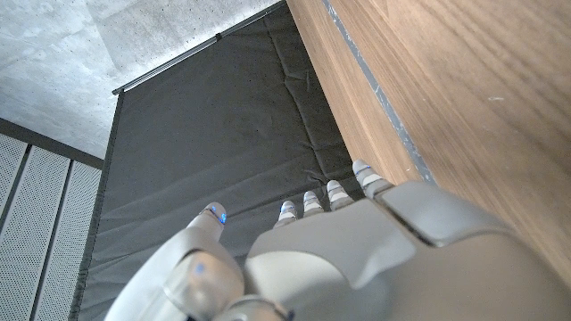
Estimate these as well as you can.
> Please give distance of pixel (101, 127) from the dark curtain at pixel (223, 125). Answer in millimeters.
Approximately 1001 mm.
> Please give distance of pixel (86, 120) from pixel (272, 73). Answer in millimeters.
Approximately 1147 mm.
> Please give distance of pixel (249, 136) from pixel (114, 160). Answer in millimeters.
Approximately 558 mm.
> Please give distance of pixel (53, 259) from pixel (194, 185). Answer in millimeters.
Approximately 1025 mm.
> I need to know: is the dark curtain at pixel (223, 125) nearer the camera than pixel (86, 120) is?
Yes.
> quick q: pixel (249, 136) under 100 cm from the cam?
Yes.
